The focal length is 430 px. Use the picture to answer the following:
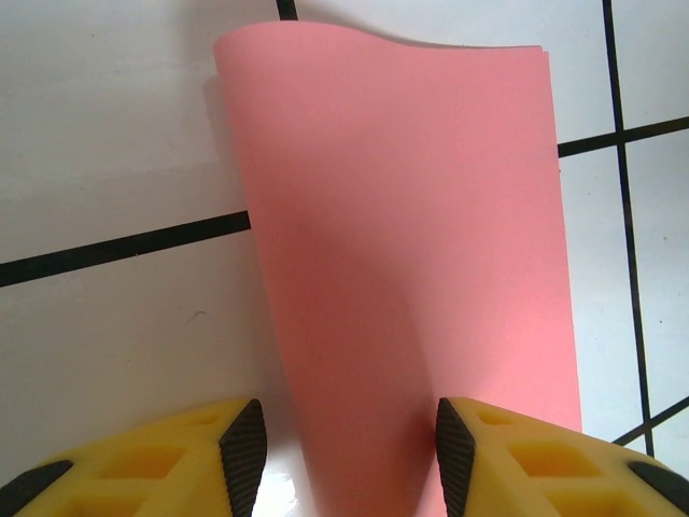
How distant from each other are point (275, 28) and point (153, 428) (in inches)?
3.06

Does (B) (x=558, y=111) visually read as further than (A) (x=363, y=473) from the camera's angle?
Yes

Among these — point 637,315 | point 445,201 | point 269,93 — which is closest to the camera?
point 269,93

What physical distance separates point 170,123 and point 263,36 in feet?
0.080

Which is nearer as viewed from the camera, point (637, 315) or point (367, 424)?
point (367, 424)

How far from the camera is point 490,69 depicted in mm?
109

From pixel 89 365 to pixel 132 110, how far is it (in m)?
0.049

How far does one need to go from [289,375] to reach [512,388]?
65 millimetres

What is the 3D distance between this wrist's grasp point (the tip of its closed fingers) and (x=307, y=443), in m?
0.012

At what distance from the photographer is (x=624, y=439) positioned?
14.4cm

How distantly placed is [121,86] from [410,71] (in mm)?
61

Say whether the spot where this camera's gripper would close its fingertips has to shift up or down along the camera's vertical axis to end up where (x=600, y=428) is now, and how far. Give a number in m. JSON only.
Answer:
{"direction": "down", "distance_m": 0.021}

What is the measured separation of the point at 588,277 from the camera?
13.1 cm

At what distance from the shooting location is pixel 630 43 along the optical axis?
130 mm

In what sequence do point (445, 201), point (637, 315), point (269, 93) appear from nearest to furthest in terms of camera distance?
point (269, 93), point (445, 201), point (637, 315)

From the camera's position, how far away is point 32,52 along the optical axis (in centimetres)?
7.3

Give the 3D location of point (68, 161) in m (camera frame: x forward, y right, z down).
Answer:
(0.076, -0.049, -0.018)

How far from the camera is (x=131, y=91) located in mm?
79

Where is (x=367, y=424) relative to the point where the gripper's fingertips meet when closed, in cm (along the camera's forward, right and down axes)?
(0.1, 0.4, 0.2)

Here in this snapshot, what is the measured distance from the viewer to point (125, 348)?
0.082 metres

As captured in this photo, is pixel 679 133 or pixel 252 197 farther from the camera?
pixel 679 133

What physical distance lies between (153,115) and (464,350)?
8.9 centimetres

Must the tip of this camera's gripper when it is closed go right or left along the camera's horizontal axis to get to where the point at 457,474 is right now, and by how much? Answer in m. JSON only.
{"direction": "right", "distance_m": 0.020}

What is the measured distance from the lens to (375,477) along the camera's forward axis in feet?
0.318

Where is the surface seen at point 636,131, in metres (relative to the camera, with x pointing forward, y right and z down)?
(0.134, 0.094, -0.041)

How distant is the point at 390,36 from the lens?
9.9cm

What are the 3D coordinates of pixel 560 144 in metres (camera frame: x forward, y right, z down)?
(0.122, 0.063, -0.033)
